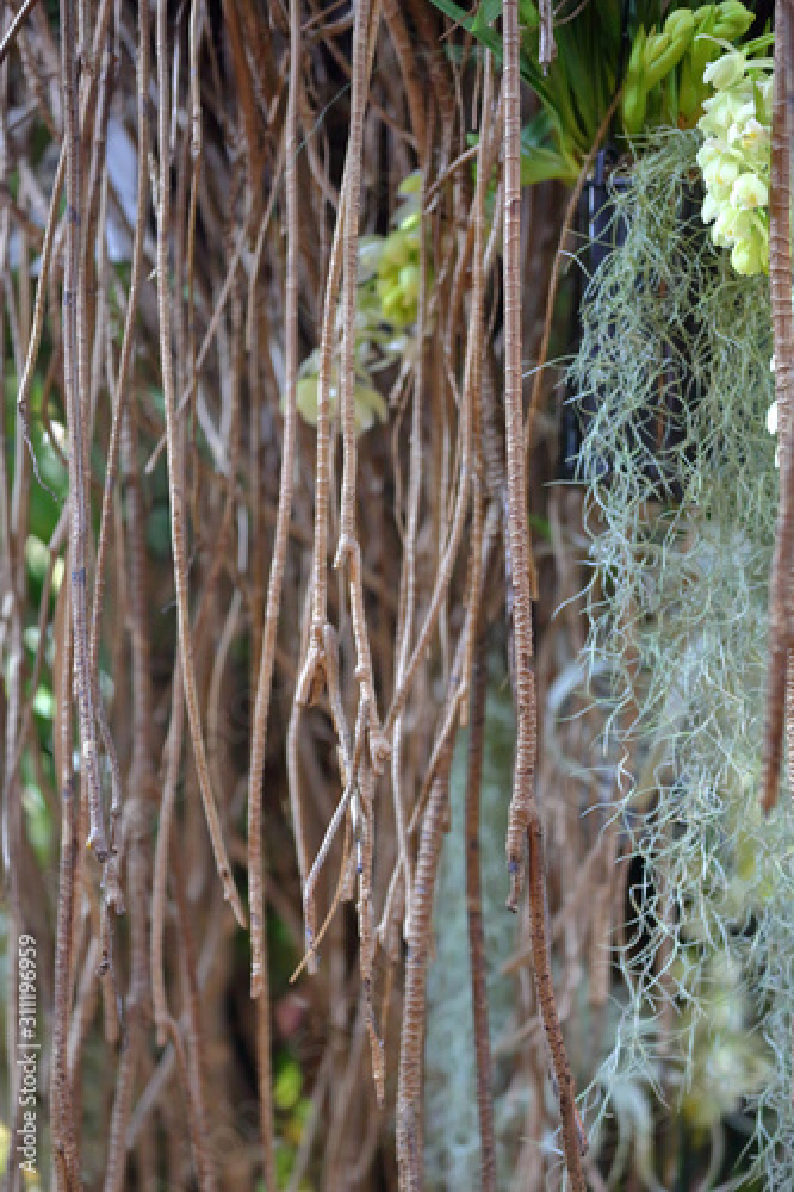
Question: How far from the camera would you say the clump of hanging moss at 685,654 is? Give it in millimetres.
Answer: 1133

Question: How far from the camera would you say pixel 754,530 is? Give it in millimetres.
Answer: 1125

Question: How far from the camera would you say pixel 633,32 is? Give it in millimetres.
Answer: 1082

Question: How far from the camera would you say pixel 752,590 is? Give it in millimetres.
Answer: 1128

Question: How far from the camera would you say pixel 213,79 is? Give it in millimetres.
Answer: 1270

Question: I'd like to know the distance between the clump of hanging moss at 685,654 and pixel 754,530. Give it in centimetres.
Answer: 10.3

